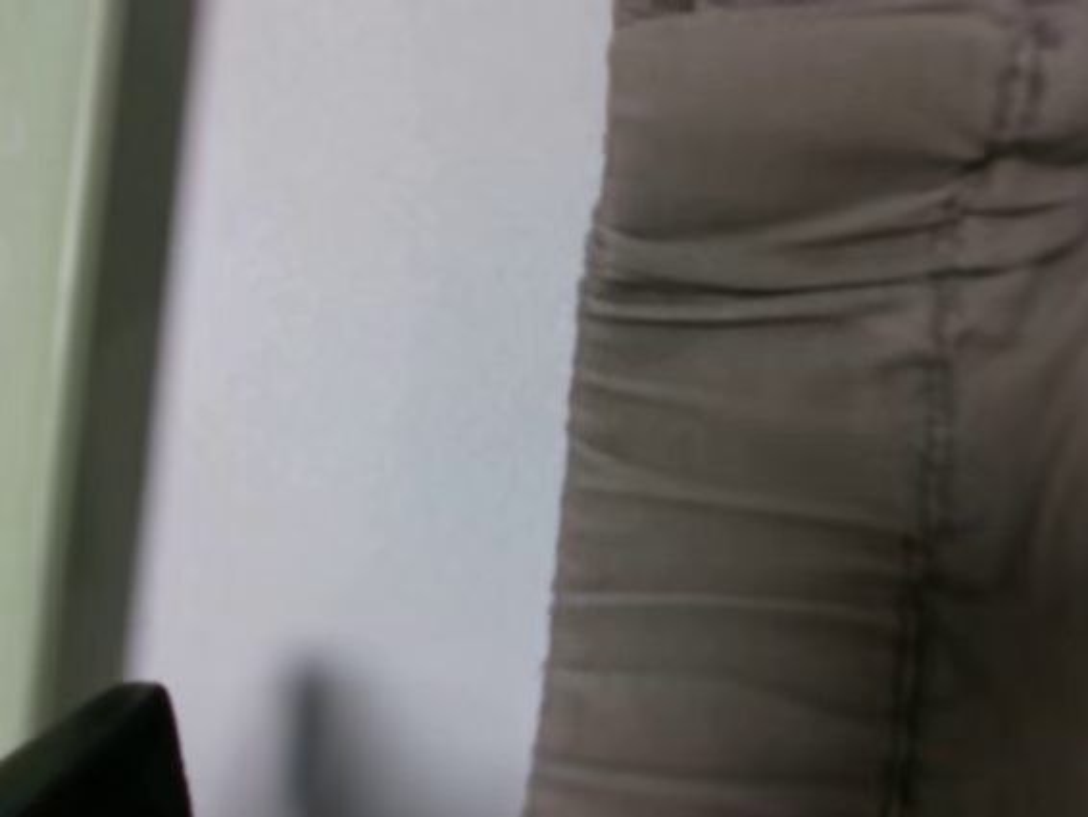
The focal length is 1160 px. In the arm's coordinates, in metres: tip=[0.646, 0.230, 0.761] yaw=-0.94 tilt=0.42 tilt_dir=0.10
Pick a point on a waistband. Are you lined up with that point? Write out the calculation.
Waistband: pixel (767, 481)
Going straight down, the gripper lands at: (657, 752)
Error right in the image ≈ 0.013 m
Error up in the image ≈ 0.029 m
Image right, in the arm's axes = (cos(yaw), sin(yaw)) = (cos(-0.94), sin(-0.94)) = (0.590, -0.808)
Image up, in the arm's axes = (-sin(yaw), cos(yaw)) = (0.808, 0.590)
Move = error right × image right + error up × image up = 0.013 × (0.590, -0.808) + 0.029 × (0.808, 0.590) = (0.031, 0.007) m
New position = tip + move = (0.646, 0.230) + (0.031, 0.007) = (0.677, 0.237) m
Distance to move = √(0.031² + 0.007²) = 0.032 m
Lined up (within 0.02 m)? 0.032 ≥ 0.02, so no
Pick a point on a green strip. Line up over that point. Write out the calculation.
Green strip: pixel (41, 289)
Going straight down, the gripper lands at: (657, 752)
Error right in the image ≈ -0.065 m
Error up in the image ≈ 0.051 m
Image right, in the arm's axes = (cos(yaw), sin(yaw)) = (cos(-0.94), sin(-0.94)) = (0.590, -0.808)
Image up, in the arm's axes = (-sin(yaw), cos(yaw)) = (0.808, 0.590)
Move = error right × image right + error up × image up = -0.065 × (0.590, -0.808) + 0.051 × (0.808, 0.590) = (0.003, 0.083) m
New position = tip + move = (0.646, 0.230) + (0.003, 0.083) = (0.649, 0.313) m
Distance to move = √(0.003² + 0.083²) = 0.083 m
Lined up already (within 0.02 m)? 0.083 ≥ 0.02, so no
